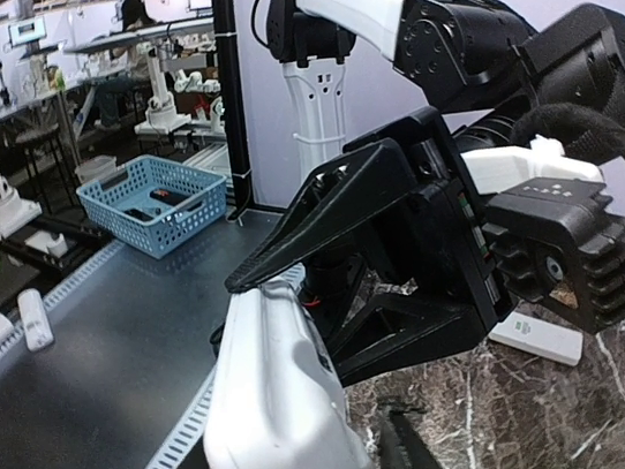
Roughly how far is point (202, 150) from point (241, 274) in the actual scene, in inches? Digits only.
42.1
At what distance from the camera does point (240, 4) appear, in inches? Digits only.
23.9
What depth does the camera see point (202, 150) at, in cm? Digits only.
113.1
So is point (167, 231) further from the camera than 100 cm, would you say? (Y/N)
N.
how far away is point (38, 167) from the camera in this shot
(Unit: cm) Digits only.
262.6
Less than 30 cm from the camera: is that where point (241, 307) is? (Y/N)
Y.
